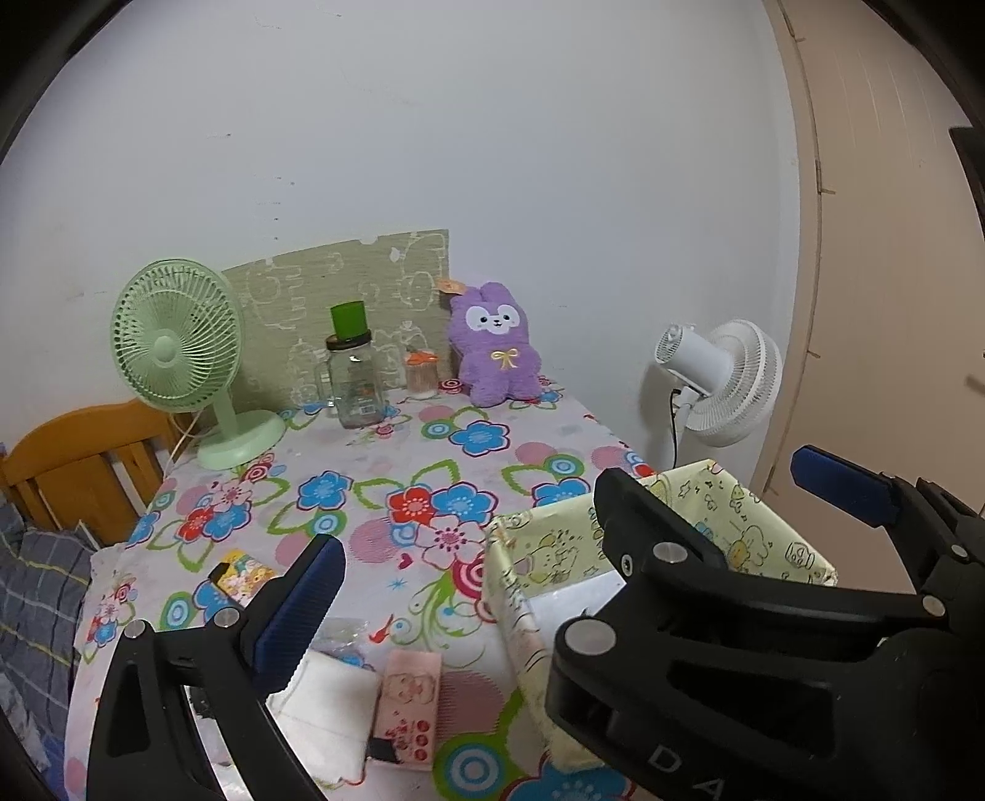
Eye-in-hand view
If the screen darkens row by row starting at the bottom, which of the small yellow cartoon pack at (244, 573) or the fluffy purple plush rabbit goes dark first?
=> the small yellow cartoon pack
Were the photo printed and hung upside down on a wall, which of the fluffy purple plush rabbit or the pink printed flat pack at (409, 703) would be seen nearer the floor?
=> the fluffy purple plush rabbit
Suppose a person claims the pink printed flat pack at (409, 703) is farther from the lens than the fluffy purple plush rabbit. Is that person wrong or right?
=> wrong
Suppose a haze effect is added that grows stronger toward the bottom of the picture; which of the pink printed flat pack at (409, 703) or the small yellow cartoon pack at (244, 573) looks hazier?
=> the pink printed flat pack
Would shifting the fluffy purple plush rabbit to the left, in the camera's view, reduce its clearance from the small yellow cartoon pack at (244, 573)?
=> yes
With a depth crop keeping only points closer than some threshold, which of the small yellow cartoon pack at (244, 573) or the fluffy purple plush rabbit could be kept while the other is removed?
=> the small yellow cartoon pack
